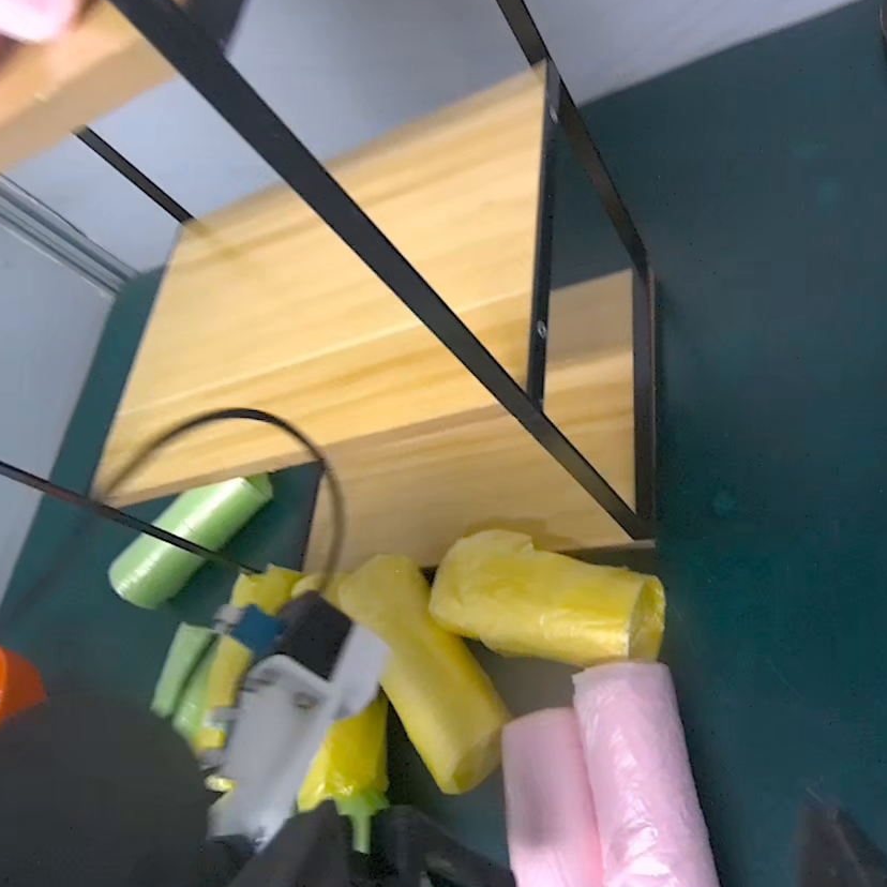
the outermost yellow roll @ <521, 599> longest dimension - 14 centimetres
measured distance the light green roll @ <213, 509> to the outermost yellow roll @ <521, 599> - 32 centimetres
camera range to the outermost yellow roll @ <521, 599> - 41 centimetres
